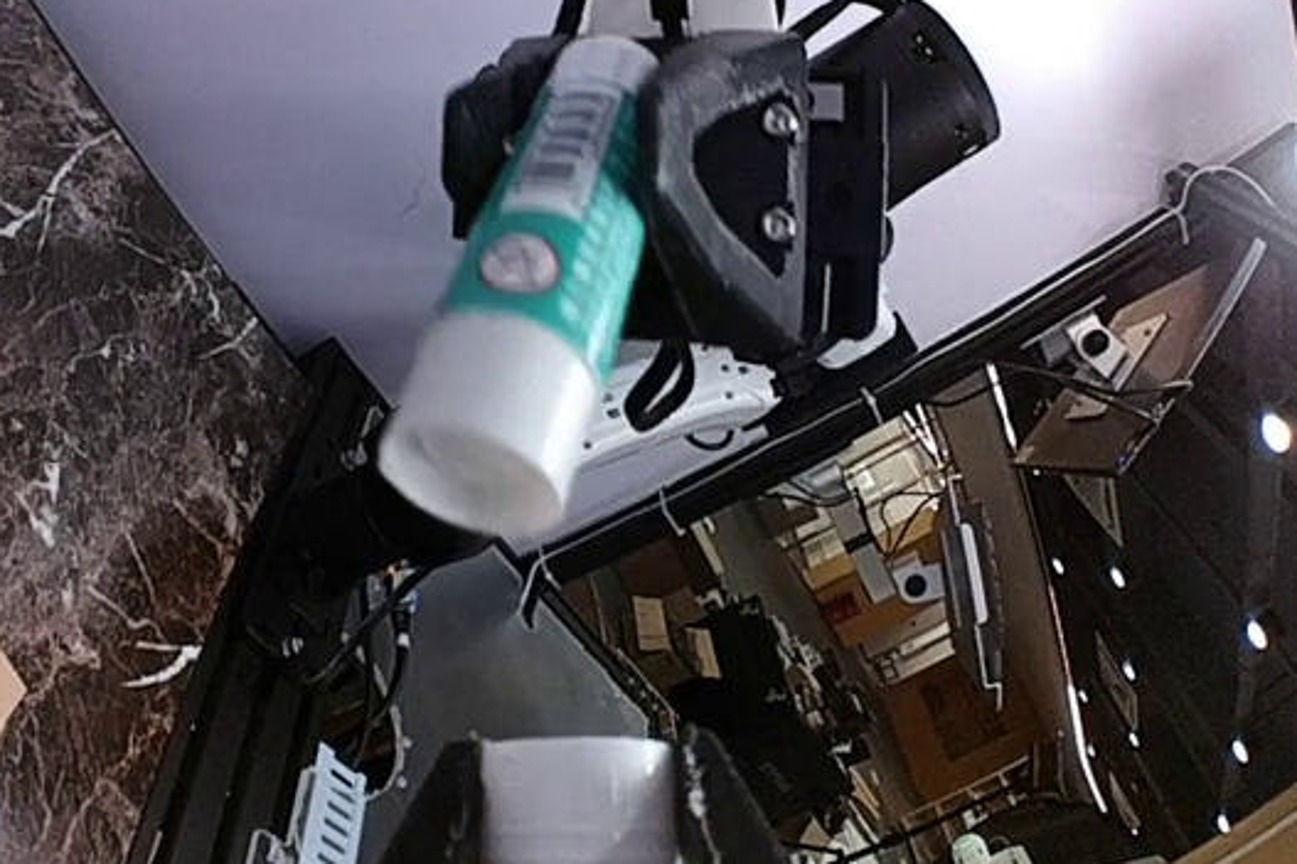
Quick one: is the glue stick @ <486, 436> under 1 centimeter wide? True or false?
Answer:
False
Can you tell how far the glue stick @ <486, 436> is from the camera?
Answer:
About 86 millimeters
